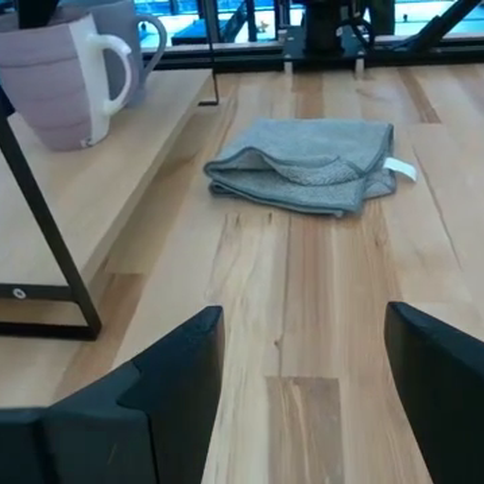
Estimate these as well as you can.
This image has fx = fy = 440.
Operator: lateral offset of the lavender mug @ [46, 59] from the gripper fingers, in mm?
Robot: left: 174 mm
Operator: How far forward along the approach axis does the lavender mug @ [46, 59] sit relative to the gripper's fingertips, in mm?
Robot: approx. 259 mm
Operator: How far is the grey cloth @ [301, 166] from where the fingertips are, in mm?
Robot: approx. 294 mm
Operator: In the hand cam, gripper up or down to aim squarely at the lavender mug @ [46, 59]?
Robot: up
